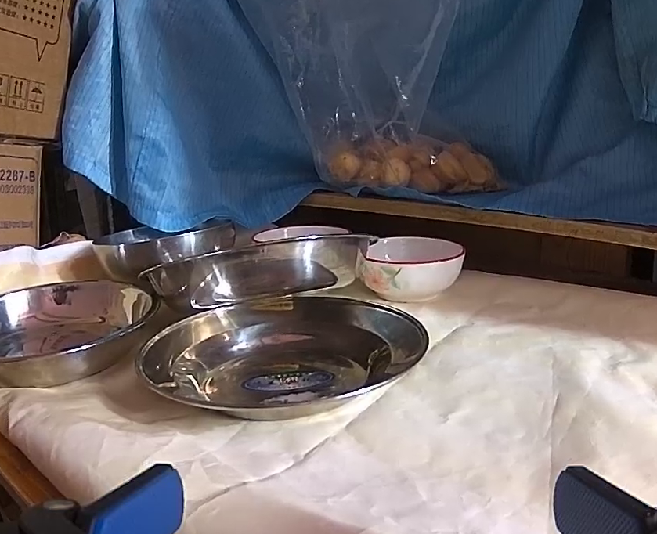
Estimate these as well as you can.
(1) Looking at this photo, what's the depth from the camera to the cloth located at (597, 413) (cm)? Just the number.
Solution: 23.6
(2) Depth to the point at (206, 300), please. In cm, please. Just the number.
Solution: 34.8
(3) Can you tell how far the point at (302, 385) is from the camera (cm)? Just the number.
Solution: 29.1
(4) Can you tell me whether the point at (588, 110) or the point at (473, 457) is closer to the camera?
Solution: point at (473, 457)
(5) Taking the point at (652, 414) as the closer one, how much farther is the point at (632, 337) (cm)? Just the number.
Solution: 9.7
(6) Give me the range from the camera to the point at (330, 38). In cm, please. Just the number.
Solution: 45.6
